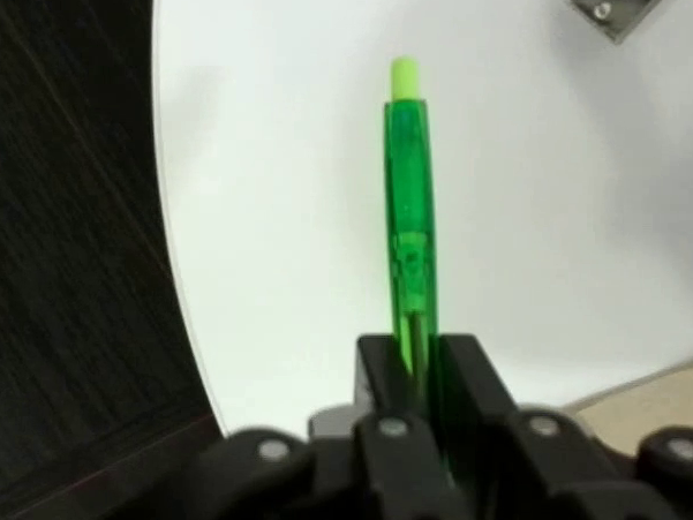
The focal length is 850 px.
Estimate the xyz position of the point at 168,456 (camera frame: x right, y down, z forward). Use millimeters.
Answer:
(-229, 253, 1063)

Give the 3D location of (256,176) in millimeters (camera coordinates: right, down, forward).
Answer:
(-27, -24, 248)

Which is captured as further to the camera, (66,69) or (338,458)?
(66,69)

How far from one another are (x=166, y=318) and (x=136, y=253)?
89mm

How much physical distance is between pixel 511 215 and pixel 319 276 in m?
0.057

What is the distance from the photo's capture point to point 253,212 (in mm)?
251

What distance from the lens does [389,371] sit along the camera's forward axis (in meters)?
0.150

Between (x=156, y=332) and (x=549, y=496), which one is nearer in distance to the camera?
(x=549, y=496)

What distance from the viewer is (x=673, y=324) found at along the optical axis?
0.248 metres

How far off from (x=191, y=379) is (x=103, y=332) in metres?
0.127

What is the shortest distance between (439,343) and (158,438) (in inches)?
37.59

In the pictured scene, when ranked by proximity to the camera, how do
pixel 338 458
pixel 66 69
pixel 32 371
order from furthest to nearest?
pixel 32 371, pixel 66 69, pixel 338 458

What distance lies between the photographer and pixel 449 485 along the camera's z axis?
0.106 metres

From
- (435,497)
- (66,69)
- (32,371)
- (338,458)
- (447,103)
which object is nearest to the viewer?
(435,497)

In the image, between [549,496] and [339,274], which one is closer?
[549,496]

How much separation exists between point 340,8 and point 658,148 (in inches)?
3.66

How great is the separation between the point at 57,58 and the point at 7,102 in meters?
0.084

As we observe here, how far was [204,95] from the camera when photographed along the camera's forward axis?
24.4cm

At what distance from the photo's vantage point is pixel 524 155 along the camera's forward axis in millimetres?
241

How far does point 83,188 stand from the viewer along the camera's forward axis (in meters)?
0.999

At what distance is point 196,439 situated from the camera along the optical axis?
41.50 inches

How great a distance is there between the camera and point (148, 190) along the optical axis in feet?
3.251

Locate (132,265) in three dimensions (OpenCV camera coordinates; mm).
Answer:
(-262, 7, 1013)
